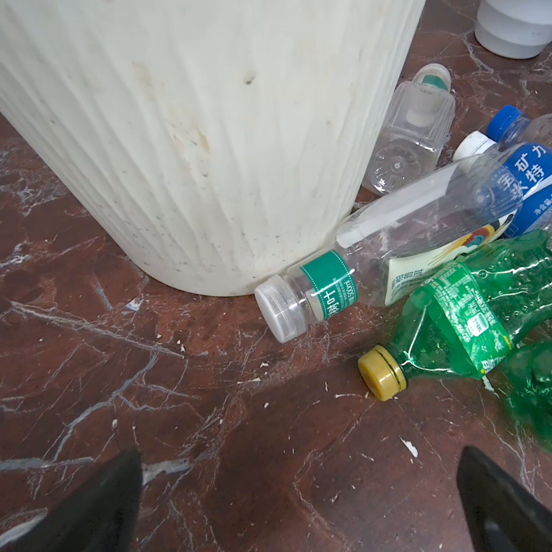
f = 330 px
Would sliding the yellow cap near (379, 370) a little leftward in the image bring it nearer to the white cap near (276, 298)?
Yes
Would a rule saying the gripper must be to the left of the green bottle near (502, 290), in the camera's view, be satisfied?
Yes
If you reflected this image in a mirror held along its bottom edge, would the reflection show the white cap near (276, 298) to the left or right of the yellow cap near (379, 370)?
Left
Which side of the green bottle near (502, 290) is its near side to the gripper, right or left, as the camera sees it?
Left
